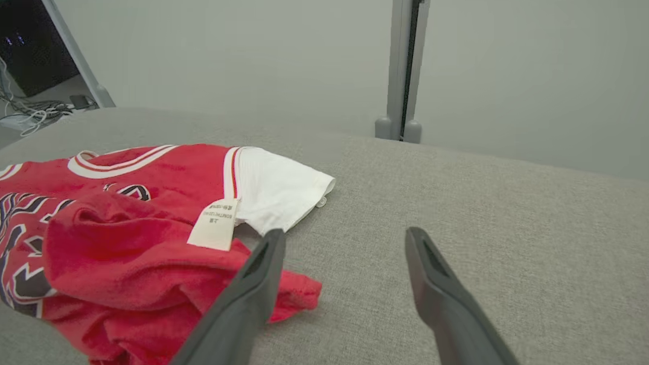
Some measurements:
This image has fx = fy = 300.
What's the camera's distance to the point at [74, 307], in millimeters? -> 169 millimeters.
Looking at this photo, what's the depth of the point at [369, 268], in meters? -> 0.221 meters.
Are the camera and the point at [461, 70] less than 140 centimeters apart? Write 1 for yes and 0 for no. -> 1
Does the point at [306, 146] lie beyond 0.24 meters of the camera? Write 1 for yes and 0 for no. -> 1
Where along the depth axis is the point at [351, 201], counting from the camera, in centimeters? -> 28.4 centimeters.
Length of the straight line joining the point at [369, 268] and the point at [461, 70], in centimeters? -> 51.5 centimeters.
